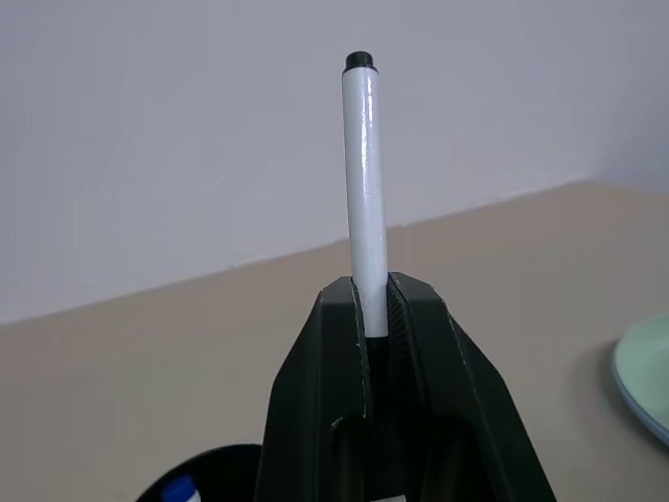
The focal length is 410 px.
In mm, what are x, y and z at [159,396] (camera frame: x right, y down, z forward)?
(-170, 140, 396)

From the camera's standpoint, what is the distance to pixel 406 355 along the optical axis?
0.227ft

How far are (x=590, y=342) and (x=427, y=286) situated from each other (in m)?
0.386

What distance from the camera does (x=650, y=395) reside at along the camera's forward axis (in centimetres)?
30.8

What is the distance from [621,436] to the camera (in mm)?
290

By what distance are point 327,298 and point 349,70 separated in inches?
2.15

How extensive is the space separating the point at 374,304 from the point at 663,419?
316 millimetres

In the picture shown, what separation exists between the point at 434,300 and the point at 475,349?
0.012 m

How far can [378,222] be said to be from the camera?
0.301 feet

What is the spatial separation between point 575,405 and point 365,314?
0.318 meters

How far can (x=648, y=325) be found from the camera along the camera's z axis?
0.355 m

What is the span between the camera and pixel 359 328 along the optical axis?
0.071 metres

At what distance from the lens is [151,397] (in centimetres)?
39.8

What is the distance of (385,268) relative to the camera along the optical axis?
0.091 m

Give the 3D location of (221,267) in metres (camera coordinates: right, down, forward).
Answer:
(-0.184, 0.022, 0.669)

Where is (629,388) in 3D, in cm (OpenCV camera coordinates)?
(21.9, 10.0, 29.9)

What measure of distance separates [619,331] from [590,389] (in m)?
0.097

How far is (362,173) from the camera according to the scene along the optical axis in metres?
0.093
